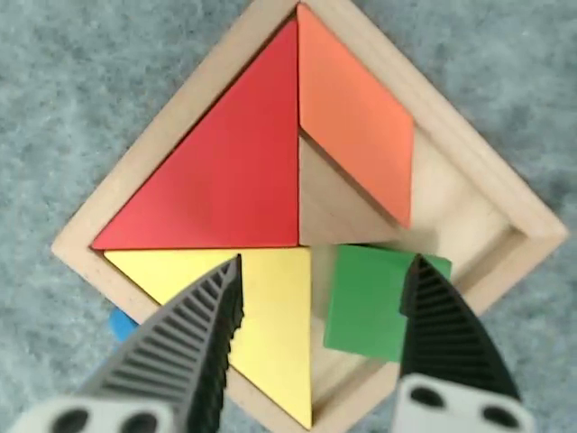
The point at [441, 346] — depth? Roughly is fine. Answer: 8 cm
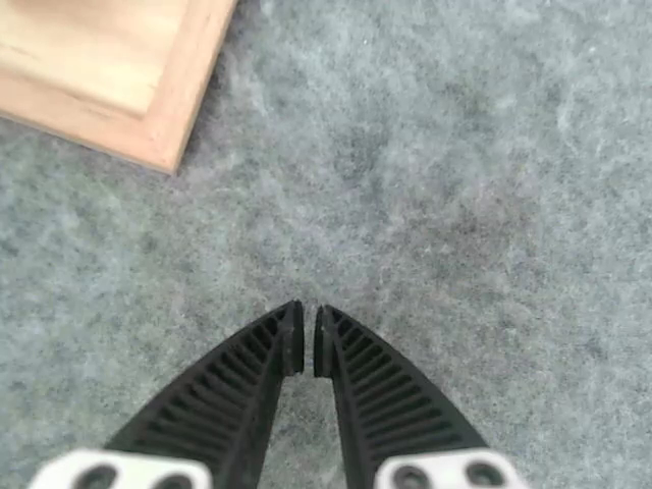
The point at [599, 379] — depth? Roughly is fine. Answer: 16 cm
